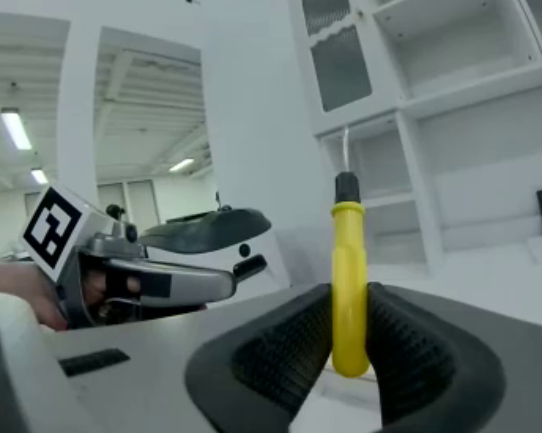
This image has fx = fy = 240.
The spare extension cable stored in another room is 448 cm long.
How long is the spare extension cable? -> The spare extension cable is 448 cm long.
Given point <336, 88> and the screwdriver at <345, 282>, return the one farther from the camera. -> point <336, 88>
How far away does point <430, 8> sit from the point where this was shot? Report lengths in inches. Just the number. -> 17.3
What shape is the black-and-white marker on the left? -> Square, tilted at an angle
How far would I have to move to get from point <457, 191> to the screwdriver at <345, 282> in a straight line? Report lengths in inches. Just the number. -> 32.4
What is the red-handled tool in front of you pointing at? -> The tool's handle is yellow, not red, and its thin shaft points up toward the white shelving.
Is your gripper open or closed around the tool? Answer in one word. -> Closed
How far away from the viewer does point <183, 162> sit? Report lengths in inches. Just the number. -> 227.2
